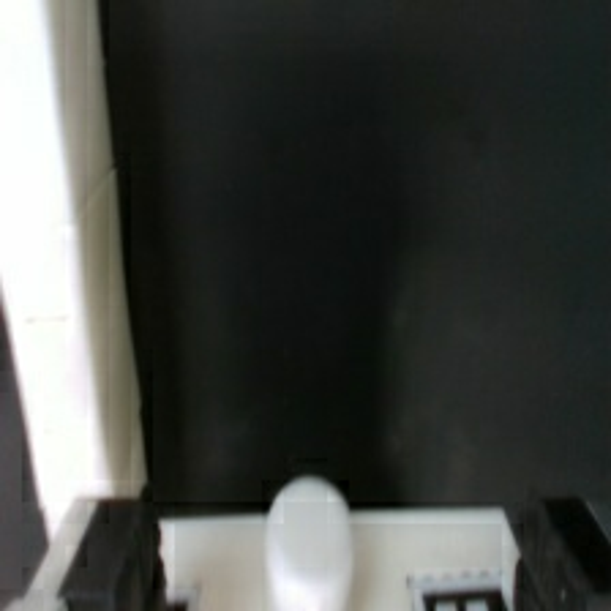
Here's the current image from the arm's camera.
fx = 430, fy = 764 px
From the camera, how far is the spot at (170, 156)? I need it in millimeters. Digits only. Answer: 141
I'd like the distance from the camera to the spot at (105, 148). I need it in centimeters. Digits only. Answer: 13.5
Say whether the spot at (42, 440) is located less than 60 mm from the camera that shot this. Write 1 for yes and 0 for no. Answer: 0
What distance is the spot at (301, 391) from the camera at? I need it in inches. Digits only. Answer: 6.5
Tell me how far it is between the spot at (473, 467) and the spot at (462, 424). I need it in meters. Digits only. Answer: 0.014
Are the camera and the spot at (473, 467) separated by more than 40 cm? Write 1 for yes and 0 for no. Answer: 0
